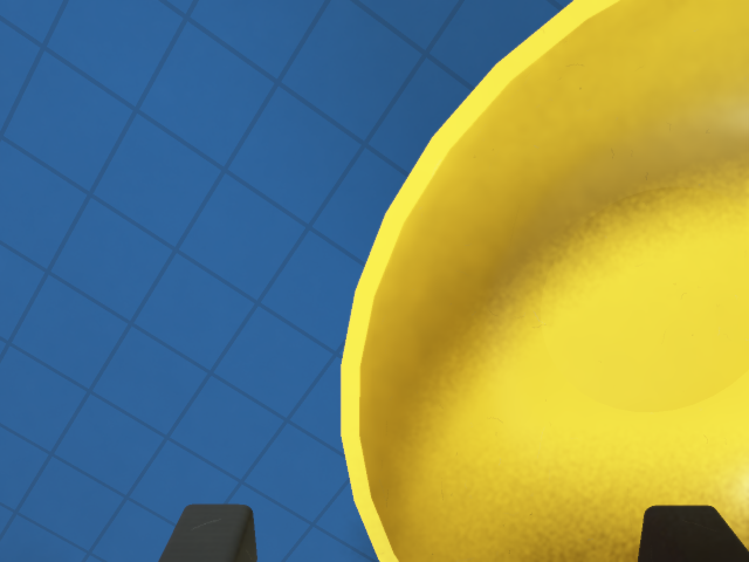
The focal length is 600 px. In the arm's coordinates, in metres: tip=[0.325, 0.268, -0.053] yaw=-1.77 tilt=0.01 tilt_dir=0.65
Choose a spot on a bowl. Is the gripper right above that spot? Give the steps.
Bowl: pixel (563, 299)
Going straight down, the gripper lands at: (430, 396)
Error right in the image ≈ 0.034 m
Error up in the image ≈ 0.016 m
Image right, in the arm's axes = (cos(yaw), sin(yaw)) = (cos(-1.77), sin(-1.77)) = (-0.198, -0.980)
Image up, in the arm's axes = (-sin(yaw), cos(yaw)) = (0.980, -0.198)
Move = error right × image right + error up × image up = 0.034 × (-0.198, -0.980) + 0.016 × (0.980, -0.198) = (0.009, -0.036) m
Goal = tip + move = (0.325, 0.268) + (0.009, -0.036) = (0.334, 0.232) m
Length of the move = √(0.009² + (-0.036)²) = 0.037 m
Lined up (within 0.02 m)? 0.037 ≥ 0.02, so no
